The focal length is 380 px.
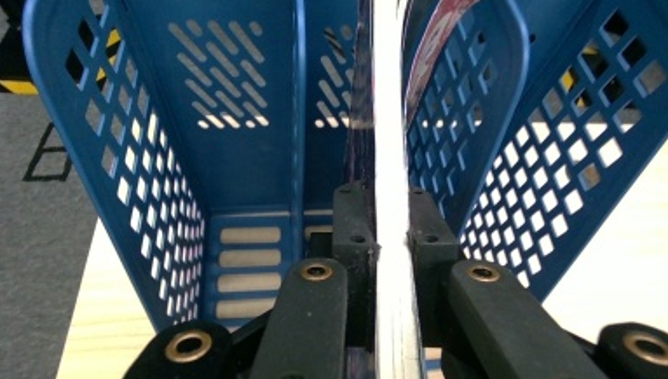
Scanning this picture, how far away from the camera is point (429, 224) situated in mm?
88

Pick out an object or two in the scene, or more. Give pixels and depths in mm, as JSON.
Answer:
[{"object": "magazine", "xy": [395, 117], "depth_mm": 95}]

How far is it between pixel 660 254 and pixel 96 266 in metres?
0.593

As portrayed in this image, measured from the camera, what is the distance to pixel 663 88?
168mm

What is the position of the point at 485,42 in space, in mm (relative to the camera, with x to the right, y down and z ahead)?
(67, -64, 165)

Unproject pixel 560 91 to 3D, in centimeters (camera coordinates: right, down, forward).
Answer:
(14.3, -6.1, 23.3)

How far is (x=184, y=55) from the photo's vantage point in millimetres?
221

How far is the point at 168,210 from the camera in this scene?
25.0cm

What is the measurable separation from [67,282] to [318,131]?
960 mm

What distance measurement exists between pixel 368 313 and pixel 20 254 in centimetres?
120.5

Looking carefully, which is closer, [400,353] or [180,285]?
[400,353]

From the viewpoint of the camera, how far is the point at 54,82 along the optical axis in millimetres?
131

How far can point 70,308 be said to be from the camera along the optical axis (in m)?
0.916

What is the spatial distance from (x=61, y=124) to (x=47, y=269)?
1.053 meters

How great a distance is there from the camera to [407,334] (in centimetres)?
7.3

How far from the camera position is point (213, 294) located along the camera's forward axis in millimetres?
347

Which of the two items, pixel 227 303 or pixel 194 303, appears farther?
pixel 227 303

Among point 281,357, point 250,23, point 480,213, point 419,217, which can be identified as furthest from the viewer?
point 480,213
